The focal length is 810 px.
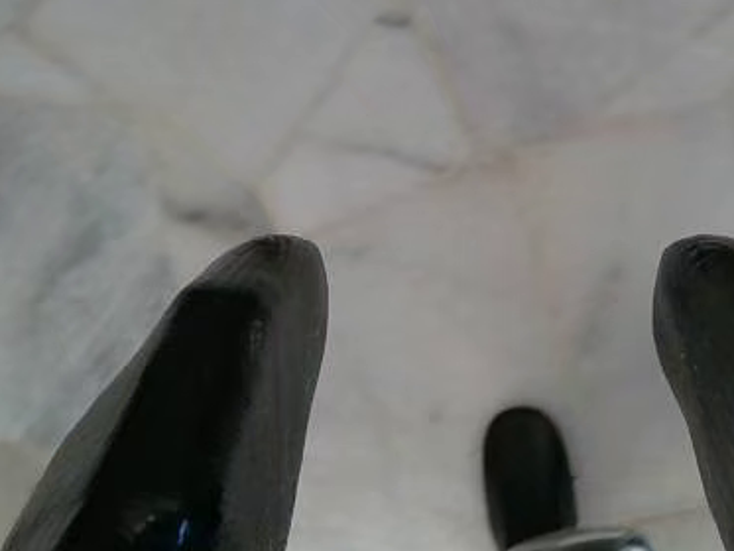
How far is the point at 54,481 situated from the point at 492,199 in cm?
65.2

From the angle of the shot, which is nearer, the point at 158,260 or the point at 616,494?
the point at 616,494

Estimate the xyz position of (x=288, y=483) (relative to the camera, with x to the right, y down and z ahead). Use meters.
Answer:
(-0.008, 0.021, 0.086)

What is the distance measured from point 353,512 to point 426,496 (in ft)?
0.210

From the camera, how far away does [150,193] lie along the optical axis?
0.790 meters

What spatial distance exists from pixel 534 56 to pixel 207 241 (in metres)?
0.349

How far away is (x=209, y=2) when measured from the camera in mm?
813

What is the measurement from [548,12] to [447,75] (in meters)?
0.112

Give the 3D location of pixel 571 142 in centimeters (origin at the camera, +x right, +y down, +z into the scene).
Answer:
(18.1, -11.7, 68.7)

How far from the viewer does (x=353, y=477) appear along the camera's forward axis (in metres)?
0.698

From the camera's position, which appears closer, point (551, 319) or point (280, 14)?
point (551, 319)

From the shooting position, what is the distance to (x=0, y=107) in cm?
85.4

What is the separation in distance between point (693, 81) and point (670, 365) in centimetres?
64.9

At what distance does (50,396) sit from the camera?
0.784 metres

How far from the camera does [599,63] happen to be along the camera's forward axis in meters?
0.694

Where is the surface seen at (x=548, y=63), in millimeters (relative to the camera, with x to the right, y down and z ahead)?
(166, -193, 705)

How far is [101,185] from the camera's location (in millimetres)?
808

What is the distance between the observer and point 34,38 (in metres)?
0.853

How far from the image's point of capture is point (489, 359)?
2.238 ft

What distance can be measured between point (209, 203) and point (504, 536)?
398 millimetres
